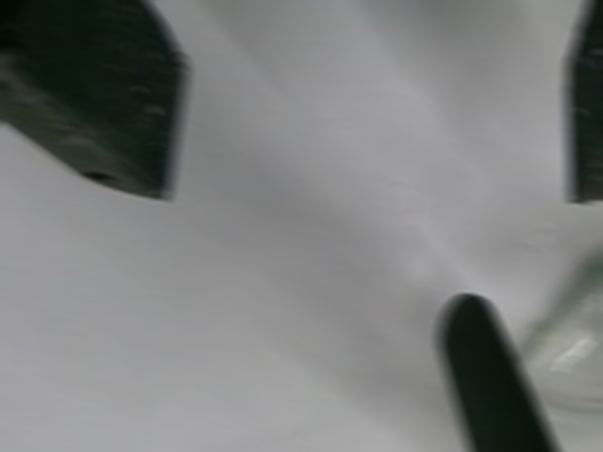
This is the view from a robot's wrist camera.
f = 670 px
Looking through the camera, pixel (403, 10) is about 12cm away.
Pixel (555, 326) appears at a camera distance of 16cm.
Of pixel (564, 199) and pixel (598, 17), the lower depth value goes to pixel (598, 17).
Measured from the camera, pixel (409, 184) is 14cm away.
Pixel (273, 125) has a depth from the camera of 13cm.
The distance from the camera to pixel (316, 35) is 12cm.
